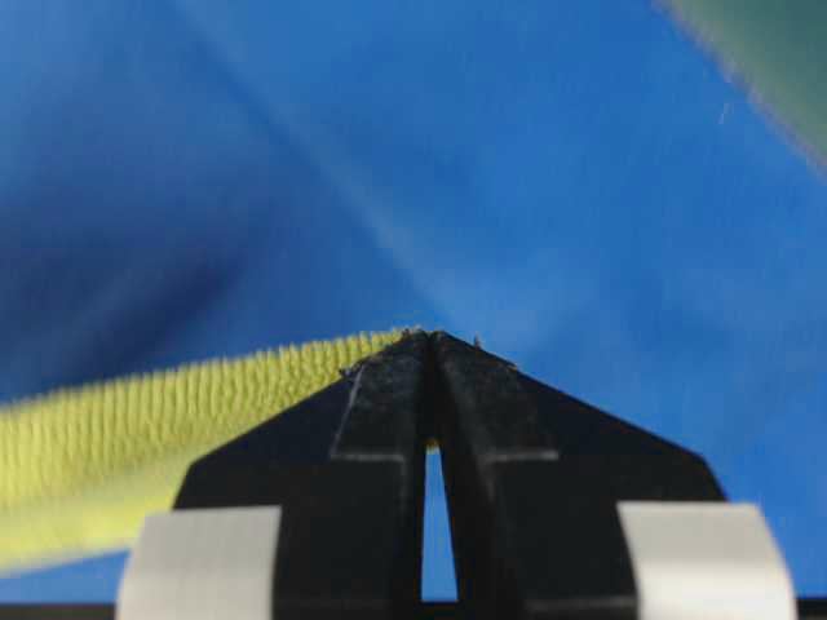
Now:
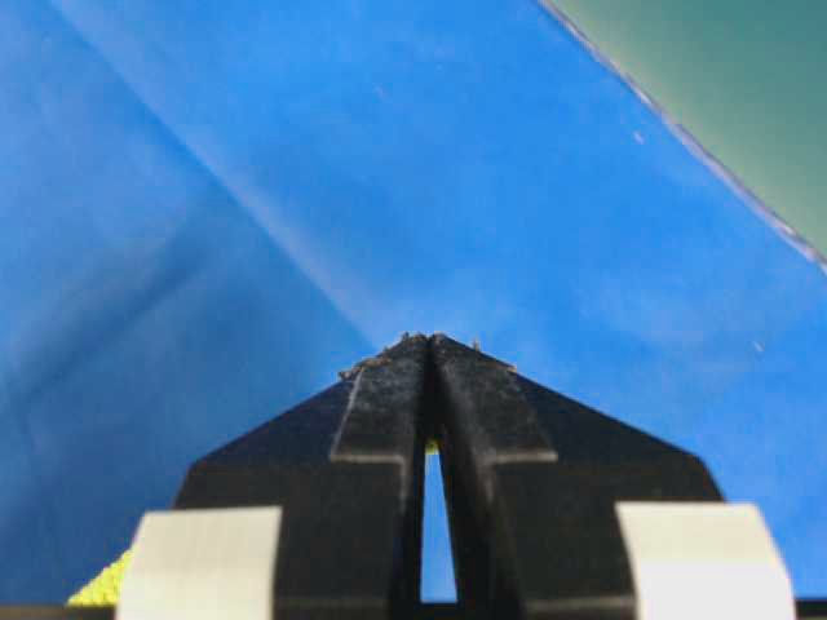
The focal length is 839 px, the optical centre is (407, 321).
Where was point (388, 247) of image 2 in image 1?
[476, 206]
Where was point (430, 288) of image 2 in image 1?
[518, 249]
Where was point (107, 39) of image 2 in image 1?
out of view
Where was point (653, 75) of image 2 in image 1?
[752, 40]
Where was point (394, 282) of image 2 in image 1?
[482, 241]
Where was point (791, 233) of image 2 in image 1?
out of view
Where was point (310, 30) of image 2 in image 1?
out of view
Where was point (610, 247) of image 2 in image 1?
[702, 213]
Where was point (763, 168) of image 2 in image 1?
out of view
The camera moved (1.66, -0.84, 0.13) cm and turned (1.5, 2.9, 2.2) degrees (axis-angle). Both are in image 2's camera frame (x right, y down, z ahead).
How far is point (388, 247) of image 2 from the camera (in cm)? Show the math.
Same point in image 1: (476, 206)
Lens distortion: small
With the camera's turn undone = (476, 206) rotated by (-1.5, -2.9, -2.2) degrees = (429, 227)
Disparity in x = 429 − 388 = 41 px
Pixels from centre = 429 − 407 = 22 px
Depth = (focal length × move right − pixels from centre × move ahead) ÷ disparity = (839 × 1.66 − 22 × 0.13) ÷ 41 = (1392.74 − 2.86) ÷ 41 = 1389.88 ÷ 41 = 33.9 cm
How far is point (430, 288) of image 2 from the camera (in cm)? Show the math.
Same point in image 1: (518, 249)
Lens distortion: small
With the camera's turn undone = (518, 249) rotated by (-1.5, -2.9, -2.2) degrees = (472, 268)
Disparity in x = 472 − 430 = 42 px
Pixels from centre = 472 − 407 = 65 px
Depth = (focal length × move right − pixels from centre × move ahead) ÷ disparity = (839 × 1.66 − 65 × 0.13) ÷ 42 = (1392.74 − 8.45) ÷ 42 = 1384.29 ÷ 42 = 33.0 cm
